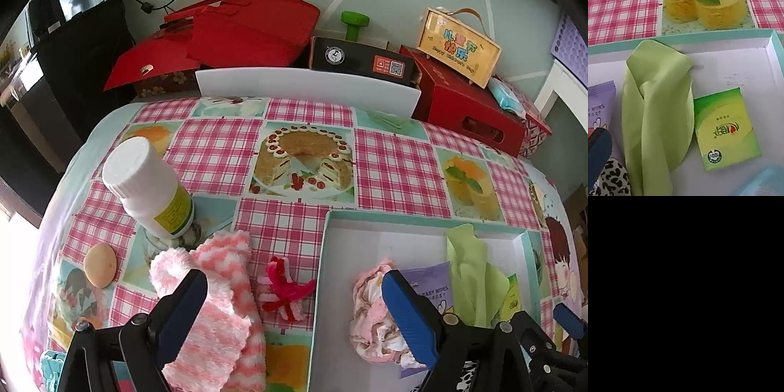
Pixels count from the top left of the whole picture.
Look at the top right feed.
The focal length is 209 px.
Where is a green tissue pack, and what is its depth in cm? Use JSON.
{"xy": [725, 131], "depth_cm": 16.0}
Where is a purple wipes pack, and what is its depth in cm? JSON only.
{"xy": [589, 110], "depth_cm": 17.6}
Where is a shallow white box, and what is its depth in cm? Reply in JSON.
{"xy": [761, 46], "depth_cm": 22.3}
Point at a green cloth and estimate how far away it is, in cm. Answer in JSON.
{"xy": [656, 127], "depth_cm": 16.3}
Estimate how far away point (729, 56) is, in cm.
22.2
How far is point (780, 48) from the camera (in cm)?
19.4
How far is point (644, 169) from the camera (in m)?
0.151
